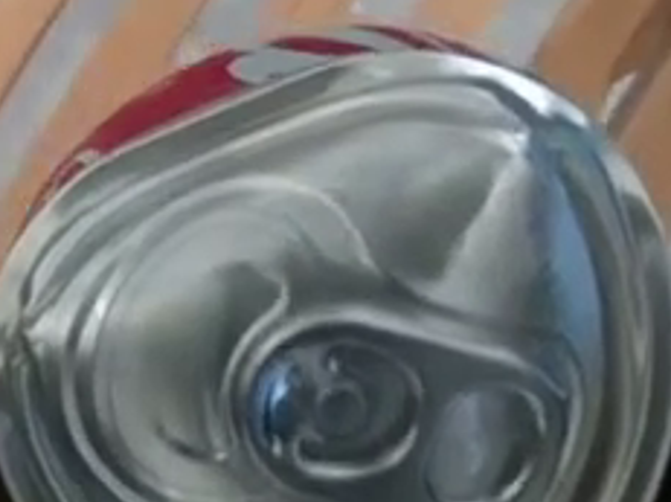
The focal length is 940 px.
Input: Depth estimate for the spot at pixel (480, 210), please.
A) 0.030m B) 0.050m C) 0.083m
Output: C)
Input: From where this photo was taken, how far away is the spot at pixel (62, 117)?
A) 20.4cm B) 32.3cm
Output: A)
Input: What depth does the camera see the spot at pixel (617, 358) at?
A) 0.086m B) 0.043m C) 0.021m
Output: A)
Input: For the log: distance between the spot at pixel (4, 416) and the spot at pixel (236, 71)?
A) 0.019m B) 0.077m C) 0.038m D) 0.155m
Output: C)
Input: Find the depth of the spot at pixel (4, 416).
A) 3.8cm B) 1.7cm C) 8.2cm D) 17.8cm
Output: C)
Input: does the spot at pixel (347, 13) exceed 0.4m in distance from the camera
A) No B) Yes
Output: A)
